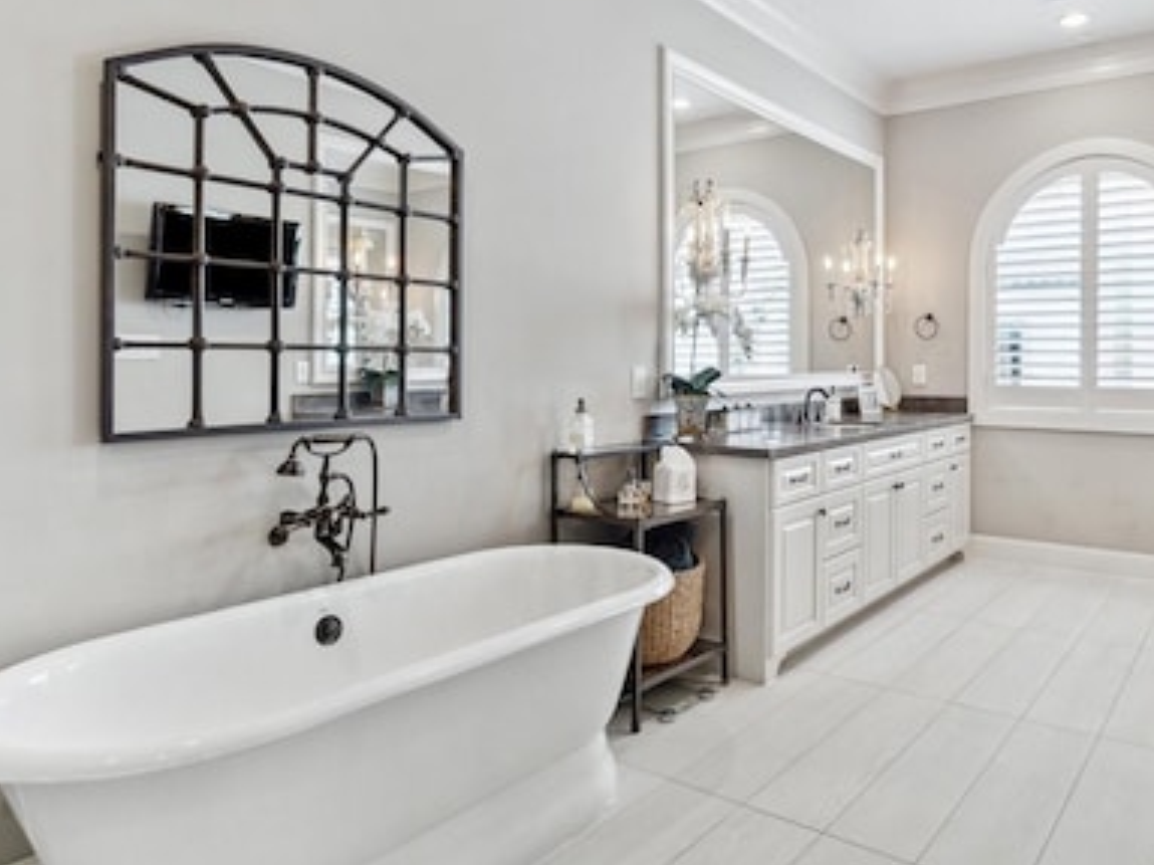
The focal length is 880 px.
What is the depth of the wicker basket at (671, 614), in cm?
308.8
